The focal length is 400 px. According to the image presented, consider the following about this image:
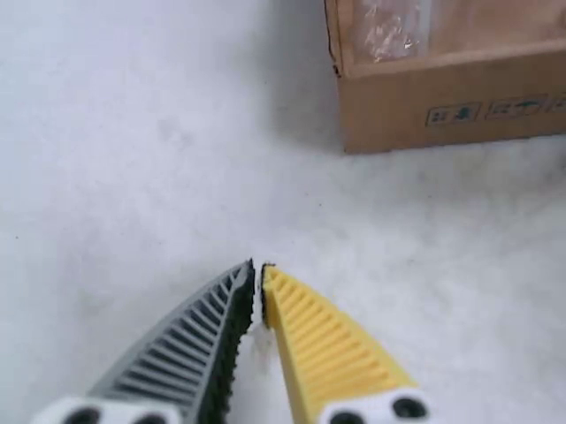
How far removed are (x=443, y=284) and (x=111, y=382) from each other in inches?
4.74

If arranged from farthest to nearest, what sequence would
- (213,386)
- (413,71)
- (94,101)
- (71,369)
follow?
(94,101), (71,369), (413,71), (213,386)

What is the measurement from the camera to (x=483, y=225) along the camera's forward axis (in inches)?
6.27

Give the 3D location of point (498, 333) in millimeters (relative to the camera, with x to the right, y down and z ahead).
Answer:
(76, 42, 142)

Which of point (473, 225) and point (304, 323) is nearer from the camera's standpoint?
point (304, 323)

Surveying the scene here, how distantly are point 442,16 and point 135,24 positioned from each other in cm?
19.9

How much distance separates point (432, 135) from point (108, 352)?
16.8 centimetres

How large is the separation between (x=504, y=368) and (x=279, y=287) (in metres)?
0.084

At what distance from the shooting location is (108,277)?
0.639 feet

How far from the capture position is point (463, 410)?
13.5 cm

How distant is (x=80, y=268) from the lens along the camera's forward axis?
0.662ft

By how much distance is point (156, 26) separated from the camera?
0.269m

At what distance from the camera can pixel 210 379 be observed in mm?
84

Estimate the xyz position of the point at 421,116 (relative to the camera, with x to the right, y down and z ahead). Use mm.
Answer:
(51, -36, 149)

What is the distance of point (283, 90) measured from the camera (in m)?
0.217

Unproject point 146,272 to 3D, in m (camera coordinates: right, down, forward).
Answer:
(-0.066, 0.028, 0.190)

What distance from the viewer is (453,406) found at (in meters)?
0.136

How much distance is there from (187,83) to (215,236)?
10.5 cm

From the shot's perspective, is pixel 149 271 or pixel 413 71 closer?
pixel 413 71

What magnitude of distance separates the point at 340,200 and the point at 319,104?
0.057m

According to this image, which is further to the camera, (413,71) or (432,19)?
(432,19)

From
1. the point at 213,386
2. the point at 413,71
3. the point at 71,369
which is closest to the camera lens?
the point at 213,386

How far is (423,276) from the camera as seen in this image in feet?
0.515
